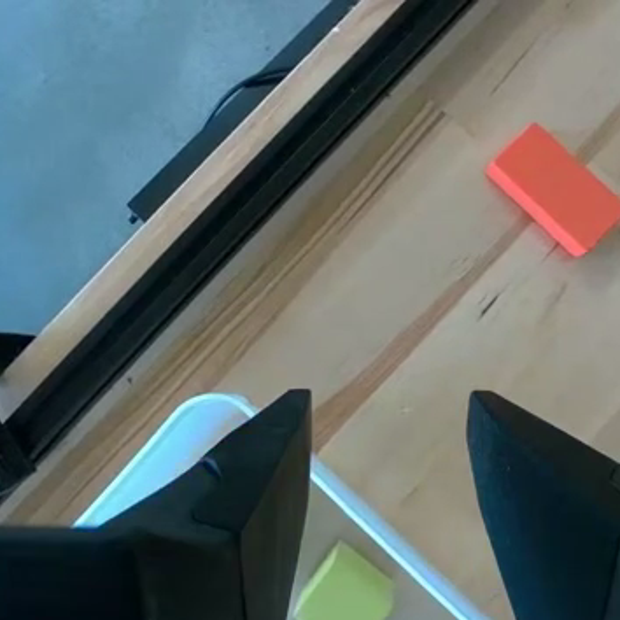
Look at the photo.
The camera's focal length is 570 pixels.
The Euclidean distance from the gripper fingertips to the orange block is 0.192 m.
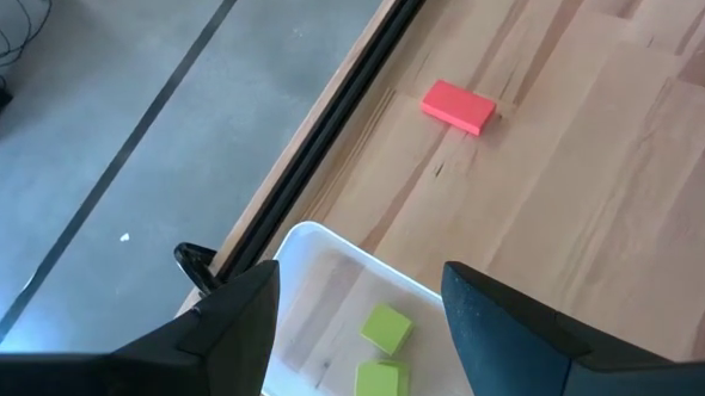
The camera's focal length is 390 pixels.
The Euclidean distance from the gripper fingertips to the yellow-green block near 386,328 is 0.204 m.
